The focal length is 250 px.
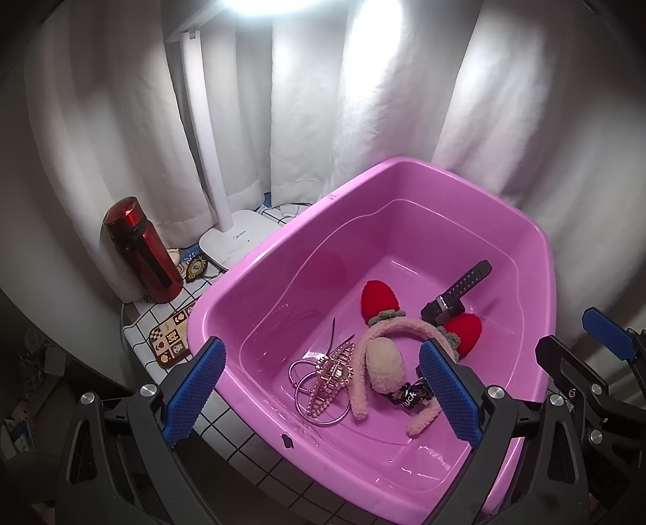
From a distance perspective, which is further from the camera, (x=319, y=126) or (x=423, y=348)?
(x=319, y=126)

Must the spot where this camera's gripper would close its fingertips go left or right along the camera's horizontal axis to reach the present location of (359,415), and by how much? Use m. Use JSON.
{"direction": "right", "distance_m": 0.042}

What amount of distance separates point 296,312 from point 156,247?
9.43 inches

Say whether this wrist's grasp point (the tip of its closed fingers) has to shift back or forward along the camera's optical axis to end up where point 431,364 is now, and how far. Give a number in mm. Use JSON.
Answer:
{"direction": "back", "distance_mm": 32}

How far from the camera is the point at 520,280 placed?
0.827ft

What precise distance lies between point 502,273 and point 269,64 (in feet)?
1.73

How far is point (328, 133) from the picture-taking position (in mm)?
405

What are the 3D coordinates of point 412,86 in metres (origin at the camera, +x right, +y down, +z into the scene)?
(0.105, -0.218, 0.225)

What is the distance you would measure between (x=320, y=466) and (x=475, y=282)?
0.27 meters

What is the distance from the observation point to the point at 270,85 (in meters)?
0.37

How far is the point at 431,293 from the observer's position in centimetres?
38.4

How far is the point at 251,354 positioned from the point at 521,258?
0.35m

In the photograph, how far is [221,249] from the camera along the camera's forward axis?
0.43m

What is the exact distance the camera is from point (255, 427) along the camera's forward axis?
0.358 ft

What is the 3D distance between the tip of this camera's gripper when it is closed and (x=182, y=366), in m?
0.07

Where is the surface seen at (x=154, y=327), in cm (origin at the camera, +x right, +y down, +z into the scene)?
(-27.7, 9.7, 33.2)

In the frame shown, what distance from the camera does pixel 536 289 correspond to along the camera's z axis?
0.20 meters

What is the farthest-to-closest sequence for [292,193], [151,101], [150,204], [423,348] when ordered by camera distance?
[292,193]
[150,204]
[151,101]
[423,348]

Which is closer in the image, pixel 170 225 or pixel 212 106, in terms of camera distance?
pixel 212 106

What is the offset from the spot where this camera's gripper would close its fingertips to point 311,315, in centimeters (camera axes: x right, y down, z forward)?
(-1.5, 2.3, 17.4)

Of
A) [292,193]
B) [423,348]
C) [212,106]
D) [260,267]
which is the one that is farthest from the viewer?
[292,193]

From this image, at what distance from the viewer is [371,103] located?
229 mm

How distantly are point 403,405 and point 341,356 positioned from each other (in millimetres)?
103

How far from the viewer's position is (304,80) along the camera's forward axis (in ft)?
1.03

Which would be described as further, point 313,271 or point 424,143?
point 424,143

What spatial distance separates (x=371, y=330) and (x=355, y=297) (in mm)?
75

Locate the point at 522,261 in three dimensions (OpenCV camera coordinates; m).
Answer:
(0.270, -0.010, 0.258)
